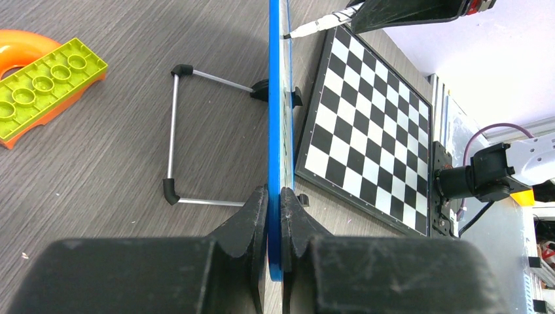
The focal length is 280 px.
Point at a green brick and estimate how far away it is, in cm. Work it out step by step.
Pixel: (49, 81)
Edge pixels: (28, 65), (56, 105)
Size in pixels = sqrt((56 - 28)^2 + (105 - 65)^2) = 49 px
Real size: about 3.6 cm
Distance = focal length * real size / size in pixels = 280 * 3.6 / 49 = 20.6 cm
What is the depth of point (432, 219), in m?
0.518
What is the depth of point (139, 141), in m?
0.276
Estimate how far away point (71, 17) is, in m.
0.267
